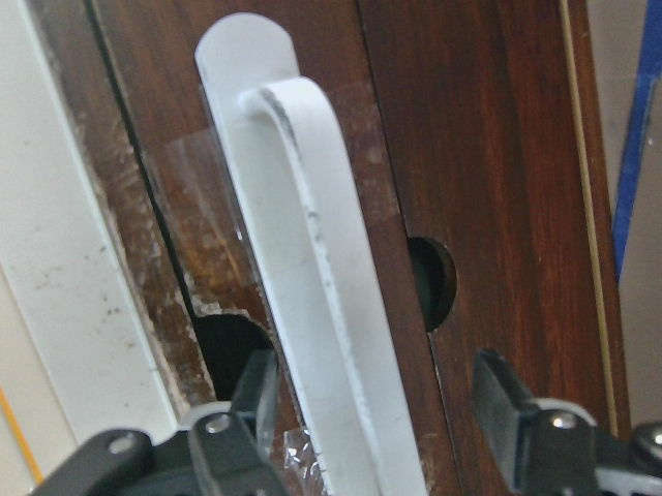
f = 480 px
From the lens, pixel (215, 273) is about 14 centimeters away.
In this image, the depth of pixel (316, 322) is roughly 15 centimeters.
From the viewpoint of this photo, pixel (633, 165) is 21 centimeters away.
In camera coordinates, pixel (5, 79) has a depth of 12 centimeters.
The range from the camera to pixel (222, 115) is 14 centimeters.
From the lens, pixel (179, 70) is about 13 centimeters away.
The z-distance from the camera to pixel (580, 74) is 21 centimeters.
